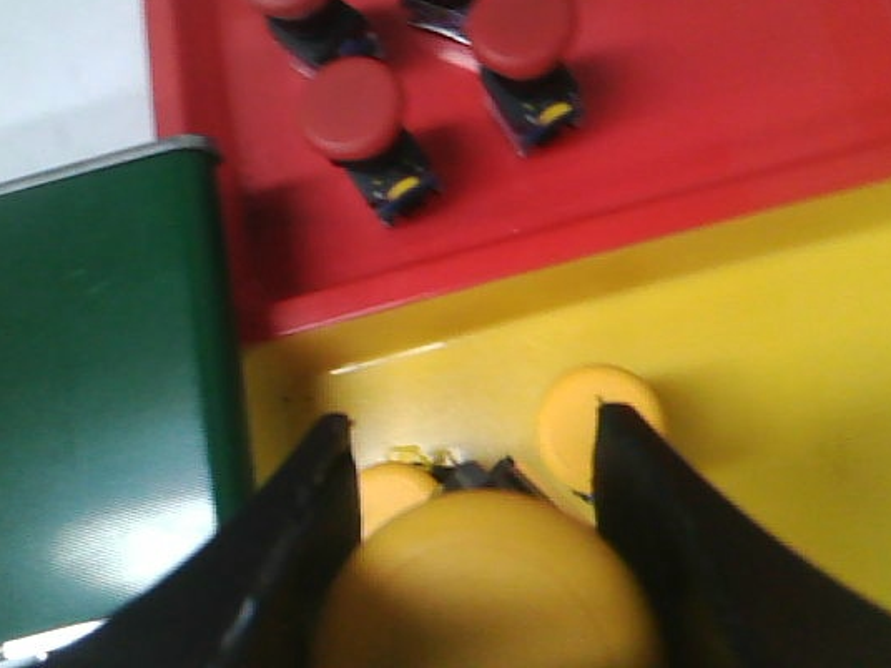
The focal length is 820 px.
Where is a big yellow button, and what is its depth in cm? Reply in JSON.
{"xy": [481, 587], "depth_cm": 8.1}
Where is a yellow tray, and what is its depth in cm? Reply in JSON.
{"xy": [840, 419], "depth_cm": 30.3}
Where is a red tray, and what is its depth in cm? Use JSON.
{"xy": [740, 87], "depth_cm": 34.5}
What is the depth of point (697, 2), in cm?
36.2
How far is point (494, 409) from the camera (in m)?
0.319
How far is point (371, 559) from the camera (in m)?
0.086
